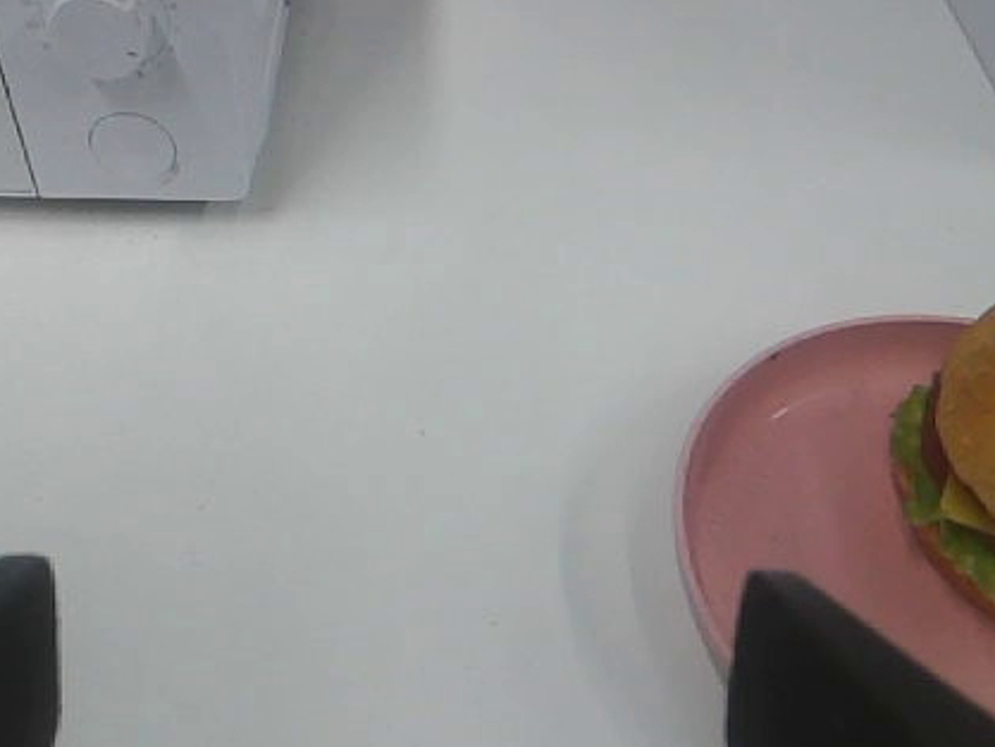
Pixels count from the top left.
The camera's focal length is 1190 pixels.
The pink plate located at (788, 499) would linger in the frame longest under a pan in which direction, left or right? Answer: right
Suppose the pink plate located at (788, 499) gets flicked horizontally so it leaves the picture as soon as possible. Does it go left or right? Answer: right
